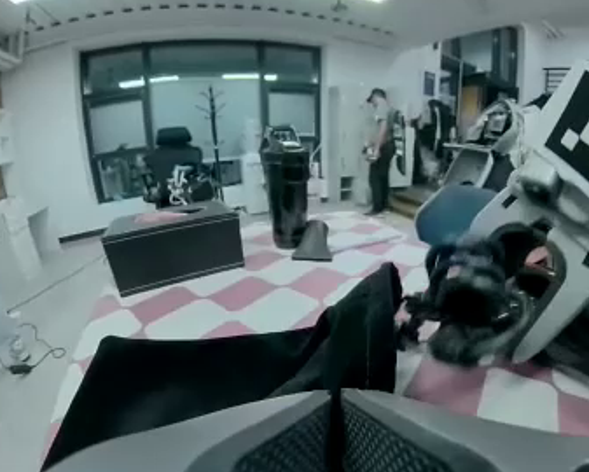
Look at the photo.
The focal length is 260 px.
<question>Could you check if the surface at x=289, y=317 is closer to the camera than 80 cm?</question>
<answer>Yes</answer>
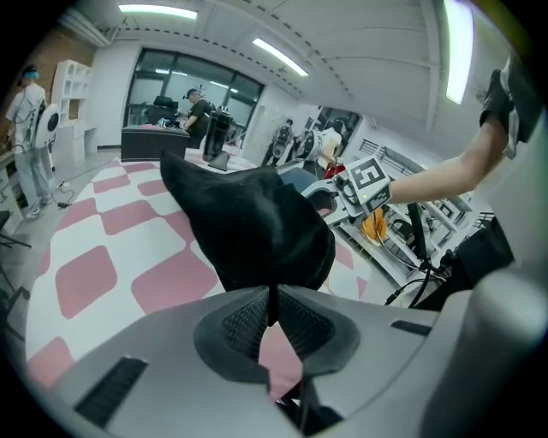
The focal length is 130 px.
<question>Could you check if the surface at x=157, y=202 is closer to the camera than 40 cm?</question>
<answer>Yes</answer>
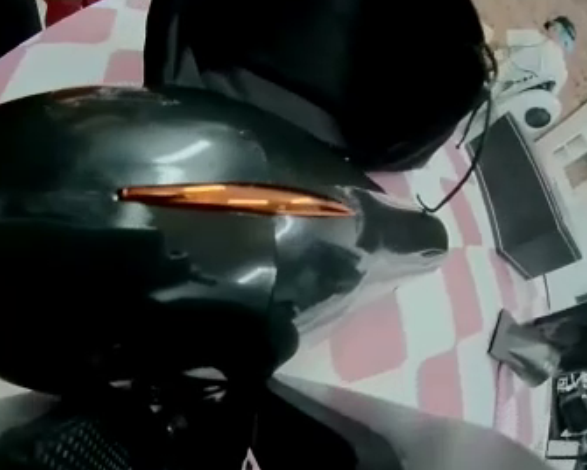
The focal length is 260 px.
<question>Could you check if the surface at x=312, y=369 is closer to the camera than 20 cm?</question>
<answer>Yes</answer>
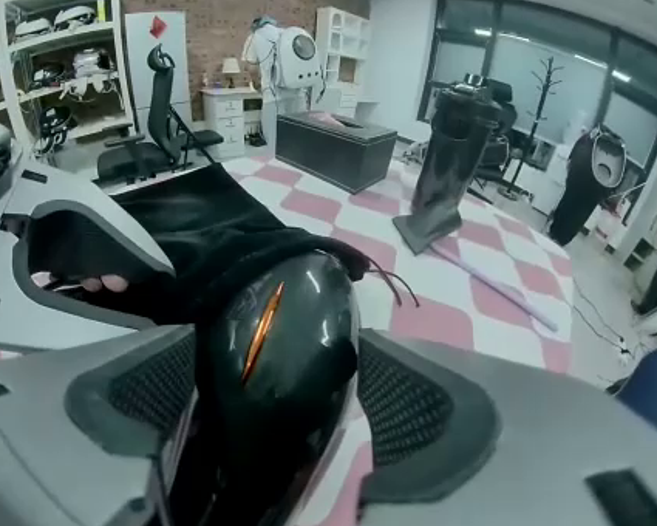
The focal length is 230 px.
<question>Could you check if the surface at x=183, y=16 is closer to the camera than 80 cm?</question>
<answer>No</answer>
